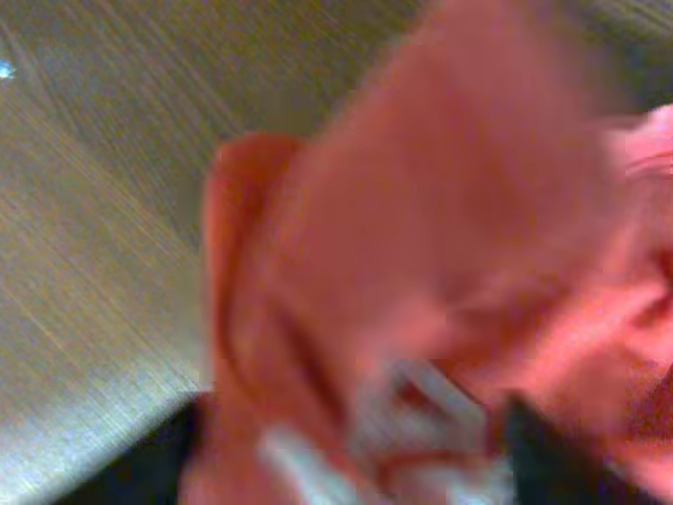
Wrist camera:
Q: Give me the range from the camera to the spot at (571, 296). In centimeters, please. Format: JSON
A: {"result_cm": 16.6}
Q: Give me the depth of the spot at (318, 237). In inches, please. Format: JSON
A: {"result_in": 7.4}
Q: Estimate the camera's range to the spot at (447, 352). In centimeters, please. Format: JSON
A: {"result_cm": 18.2}
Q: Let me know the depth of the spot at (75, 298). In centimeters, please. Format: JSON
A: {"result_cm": 24.4}
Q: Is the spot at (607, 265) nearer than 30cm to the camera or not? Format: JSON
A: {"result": true}
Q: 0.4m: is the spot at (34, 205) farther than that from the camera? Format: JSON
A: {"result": false}
